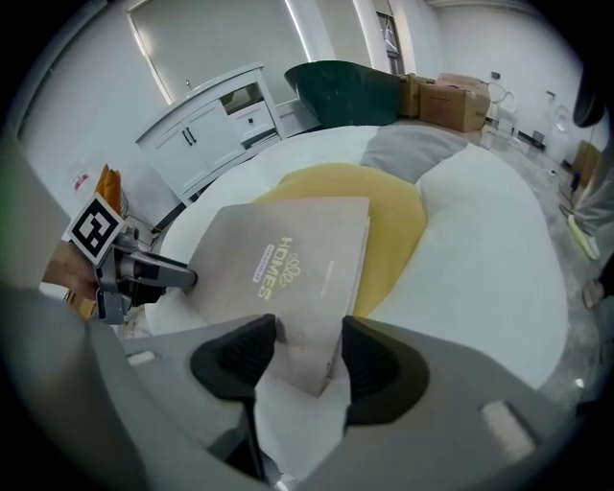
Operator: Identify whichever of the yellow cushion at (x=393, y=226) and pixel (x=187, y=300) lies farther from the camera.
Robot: It would be pixel (x=187, y=300).
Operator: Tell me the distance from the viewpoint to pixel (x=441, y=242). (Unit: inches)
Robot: Somewhere near 4.4 inches.
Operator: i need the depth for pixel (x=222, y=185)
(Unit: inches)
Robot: It's roughly 18.0 inches from the lens.
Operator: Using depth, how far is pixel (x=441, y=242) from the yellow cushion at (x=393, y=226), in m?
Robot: Approximately 0.052 meters.
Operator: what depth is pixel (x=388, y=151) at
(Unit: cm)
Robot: It's 28.4 centimeters away.
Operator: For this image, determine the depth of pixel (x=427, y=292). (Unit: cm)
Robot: It's roughly 9.7 centimeters from the lens.
